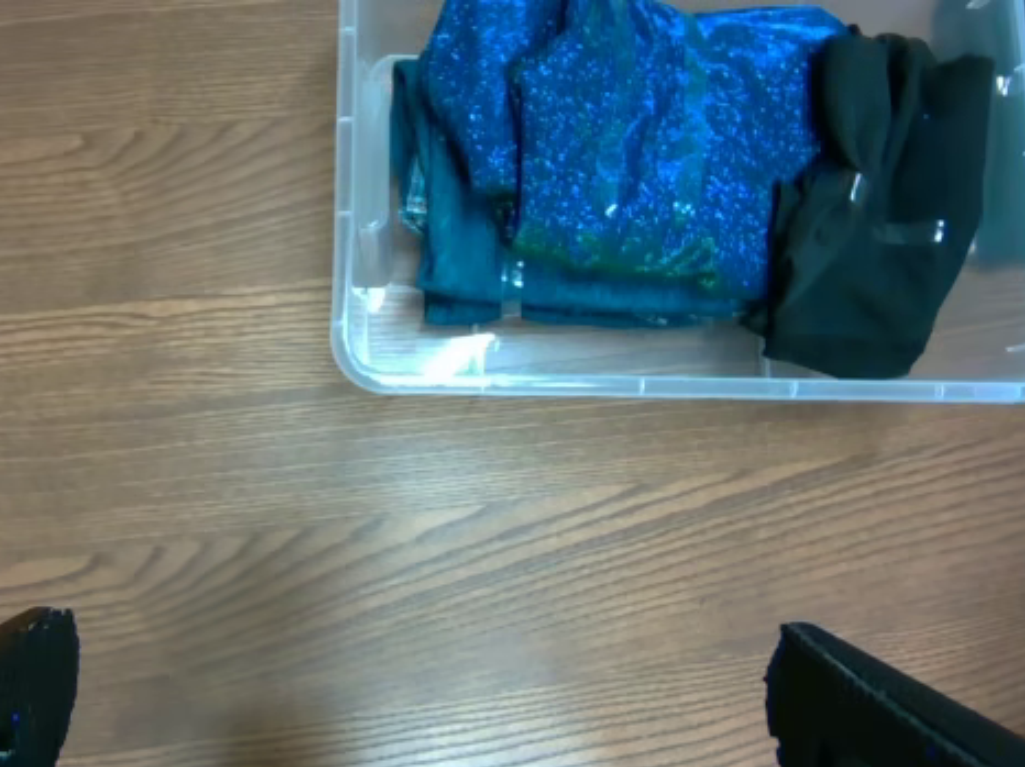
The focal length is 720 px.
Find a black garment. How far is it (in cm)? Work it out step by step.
Position in the image: (878, 218)
Endpoints: (788, 184), (975, 234)
Apparent span = √((975 - 788)² + (234 - 184)²) = 194 px
True span ≈ 10.8 cm
Distance from the camera = focal length × true span / apparent span = 720 × 10.8 / 194 = 40.1 cm
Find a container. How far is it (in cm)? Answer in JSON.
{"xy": [995, 361], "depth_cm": 40.4}
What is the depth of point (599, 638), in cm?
47.3
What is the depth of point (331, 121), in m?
0.50
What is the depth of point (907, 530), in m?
0.50
